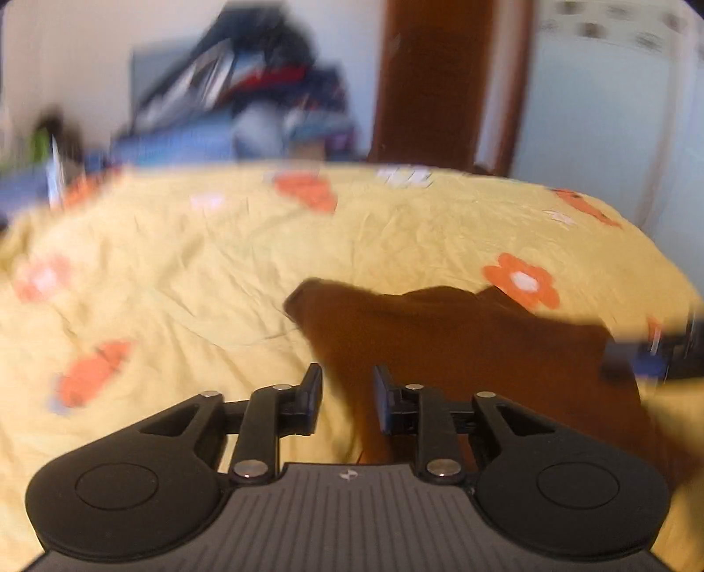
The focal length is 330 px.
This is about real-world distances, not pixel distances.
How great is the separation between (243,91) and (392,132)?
3.798 feet

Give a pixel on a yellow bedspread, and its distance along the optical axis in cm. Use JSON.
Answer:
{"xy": [220, 264], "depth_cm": 31.9}

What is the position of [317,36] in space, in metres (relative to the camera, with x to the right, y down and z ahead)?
(-0.208, -1.707, 1.694)

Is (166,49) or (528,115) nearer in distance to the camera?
(528,115)

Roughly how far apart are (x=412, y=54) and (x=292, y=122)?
106.2 centimetres

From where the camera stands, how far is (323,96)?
1.705 m

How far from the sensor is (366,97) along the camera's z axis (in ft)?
6.639

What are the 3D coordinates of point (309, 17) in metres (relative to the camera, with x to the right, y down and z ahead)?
(-0.255, -1.818, 1.595)

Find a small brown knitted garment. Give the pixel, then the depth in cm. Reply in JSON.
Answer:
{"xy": [462, 343], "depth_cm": 21.5}

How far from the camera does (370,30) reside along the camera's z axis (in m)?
1.706

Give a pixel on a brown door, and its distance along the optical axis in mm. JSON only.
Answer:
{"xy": [440, 79], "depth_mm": 1994}

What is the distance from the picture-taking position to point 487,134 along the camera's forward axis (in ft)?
7.122

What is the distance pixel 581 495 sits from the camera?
4.3 cm

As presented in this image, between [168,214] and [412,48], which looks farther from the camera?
[412,48]

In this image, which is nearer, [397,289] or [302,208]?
[397,289]

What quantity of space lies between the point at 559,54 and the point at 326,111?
1.331 m

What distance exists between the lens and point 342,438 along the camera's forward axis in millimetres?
182

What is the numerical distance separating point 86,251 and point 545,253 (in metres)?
0.610

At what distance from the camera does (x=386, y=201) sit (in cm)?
46.1

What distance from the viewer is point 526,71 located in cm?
102.2
